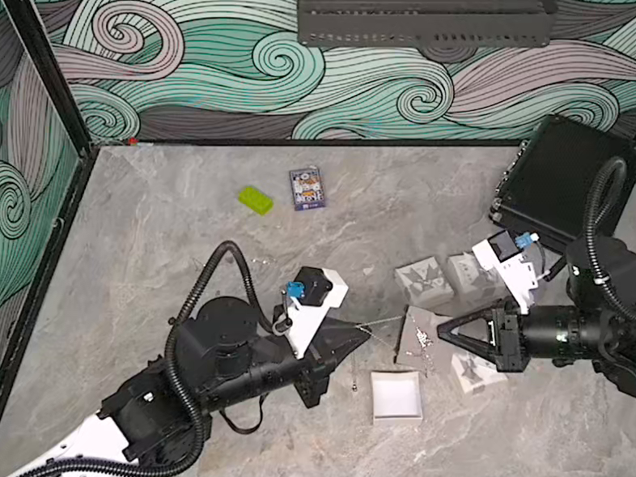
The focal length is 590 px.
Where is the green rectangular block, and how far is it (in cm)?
(251, 196), 112.2 cm
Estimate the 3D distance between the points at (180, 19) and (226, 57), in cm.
11.0
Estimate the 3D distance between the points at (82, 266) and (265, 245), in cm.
32.4
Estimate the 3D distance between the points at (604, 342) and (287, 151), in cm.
78.9
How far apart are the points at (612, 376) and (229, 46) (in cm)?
84.5
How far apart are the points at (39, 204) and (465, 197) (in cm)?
81.6
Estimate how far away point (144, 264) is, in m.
1.048
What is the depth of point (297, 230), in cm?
109.9
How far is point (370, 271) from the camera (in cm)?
103.9
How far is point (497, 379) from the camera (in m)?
0.891
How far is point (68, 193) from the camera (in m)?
1.221
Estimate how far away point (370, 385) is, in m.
0.876
